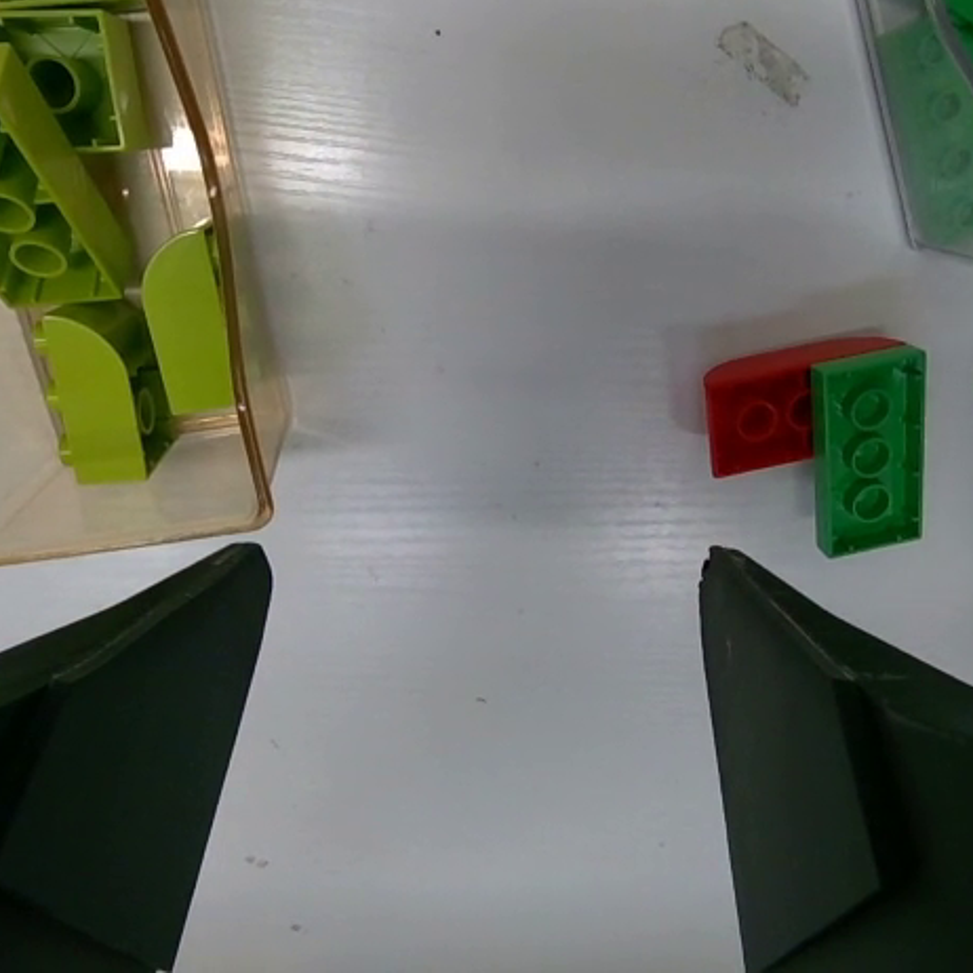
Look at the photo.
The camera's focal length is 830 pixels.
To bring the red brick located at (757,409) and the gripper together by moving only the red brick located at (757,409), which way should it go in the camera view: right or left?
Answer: left
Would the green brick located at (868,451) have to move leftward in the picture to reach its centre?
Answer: yes
